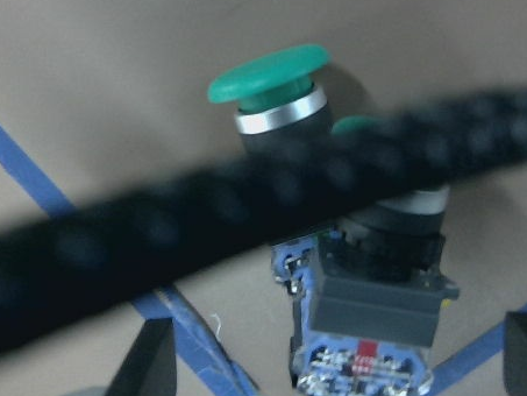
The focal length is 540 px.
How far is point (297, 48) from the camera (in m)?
0.17
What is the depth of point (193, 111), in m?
0.19
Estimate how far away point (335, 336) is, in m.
0.14
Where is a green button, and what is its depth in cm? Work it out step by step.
Pixel: (275, 79)
Endpoints: (212, 102), (327, 61)
Apparent size = √((327 - 212)² + (102 - 61)²) = 122 px
Physical size ≈ 3.7 cm
Distance = focal length · physical size / apparent size = 540 · 3.7 / 122 = 16.4 cm
